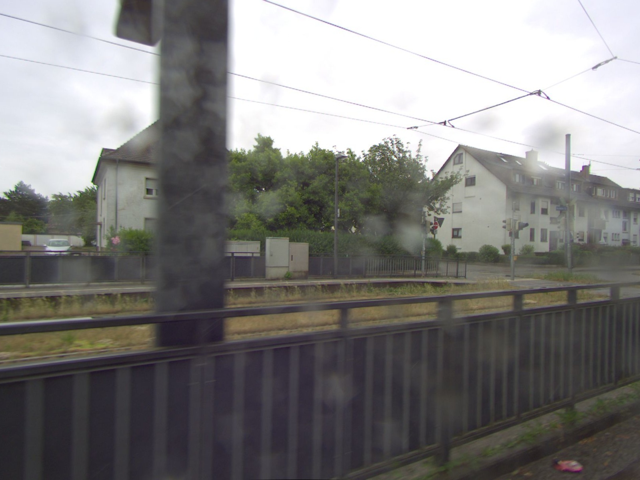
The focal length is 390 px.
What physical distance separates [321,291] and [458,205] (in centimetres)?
3711

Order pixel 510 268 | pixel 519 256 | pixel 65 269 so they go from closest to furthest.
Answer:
1. pixel 65 269
2. pixel 510 268
3. pixel 519 256

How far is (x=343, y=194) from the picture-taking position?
2360cm

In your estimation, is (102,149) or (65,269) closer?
(65,269)

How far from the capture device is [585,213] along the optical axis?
4871cm

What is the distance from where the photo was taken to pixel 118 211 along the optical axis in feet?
89.6

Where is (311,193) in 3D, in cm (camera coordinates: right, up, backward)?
(-55, 264, -2340)

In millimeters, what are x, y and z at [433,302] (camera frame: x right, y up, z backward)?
(2786, -1487, -9914)

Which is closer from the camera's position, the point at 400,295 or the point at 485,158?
the point at 400,295

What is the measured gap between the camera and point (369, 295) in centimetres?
1103

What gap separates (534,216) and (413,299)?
3764 cm

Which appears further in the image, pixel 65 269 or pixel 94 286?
pixel 65 269

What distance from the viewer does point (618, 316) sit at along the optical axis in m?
3.59

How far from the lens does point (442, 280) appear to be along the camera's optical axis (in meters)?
15.0

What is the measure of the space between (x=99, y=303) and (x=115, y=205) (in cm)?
2140

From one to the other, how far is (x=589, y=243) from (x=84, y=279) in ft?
158

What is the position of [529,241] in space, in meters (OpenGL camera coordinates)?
(19.25, -0.19, -37.33)

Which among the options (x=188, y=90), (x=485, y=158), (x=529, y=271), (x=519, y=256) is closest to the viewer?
(x=188, y=90)

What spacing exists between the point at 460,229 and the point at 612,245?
15826 millimetres

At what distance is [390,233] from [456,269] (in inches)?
257

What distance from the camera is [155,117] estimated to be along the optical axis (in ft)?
4.80

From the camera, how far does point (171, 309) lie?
323 inches

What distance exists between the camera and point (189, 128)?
5.19 feet
